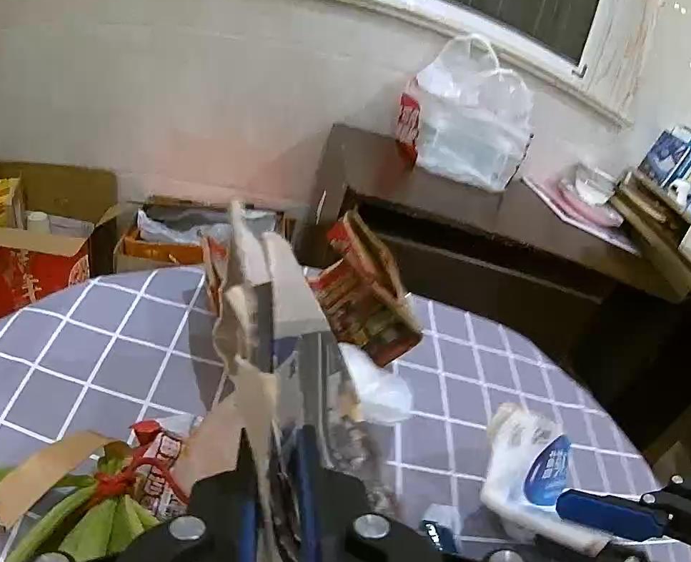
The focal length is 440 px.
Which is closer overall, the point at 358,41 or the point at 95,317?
the point at 95,317

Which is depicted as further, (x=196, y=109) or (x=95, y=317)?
(x=196, y=109)

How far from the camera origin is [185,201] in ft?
3.503

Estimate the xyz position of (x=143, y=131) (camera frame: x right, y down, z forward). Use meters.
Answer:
(-0.479, -0.384, 0.961)

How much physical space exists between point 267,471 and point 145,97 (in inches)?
41.40

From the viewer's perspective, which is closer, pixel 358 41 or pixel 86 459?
pixel 86 459

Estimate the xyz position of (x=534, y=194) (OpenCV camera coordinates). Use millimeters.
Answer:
(489, -229, 1042)

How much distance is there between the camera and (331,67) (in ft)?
3.038

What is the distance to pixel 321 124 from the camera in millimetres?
1004

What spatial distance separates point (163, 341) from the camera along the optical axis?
9.13 inches

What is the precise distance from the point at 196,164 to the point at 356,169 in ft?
1.616

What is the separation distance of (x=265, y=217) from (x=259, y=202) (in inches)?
8.08

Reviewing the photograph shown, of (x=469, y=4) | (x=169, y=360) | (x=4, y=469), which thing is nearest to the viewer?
(x=4, y=469)

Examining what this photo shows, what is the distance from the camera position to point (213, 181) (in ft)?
3.482

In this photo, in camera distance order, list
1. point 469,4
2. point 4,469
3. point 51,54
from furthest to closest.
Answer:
point 469,4
point 51,54
point 4,469

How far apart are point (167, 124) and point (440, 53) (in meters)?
0.660

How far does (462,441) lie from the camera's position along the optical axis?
0.794 ft

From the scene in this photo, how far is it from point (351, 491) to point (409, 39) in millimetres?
1022

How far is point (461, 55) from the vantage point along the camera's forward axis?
87.7 cm

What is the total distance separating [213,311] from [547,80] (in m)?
1.068

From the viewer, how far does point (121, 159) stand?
3.264 feet

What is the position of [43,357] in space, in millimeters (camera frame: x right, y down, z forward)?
(-161, 38, 193)

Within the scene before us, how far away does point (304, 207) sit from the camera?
1126 mm
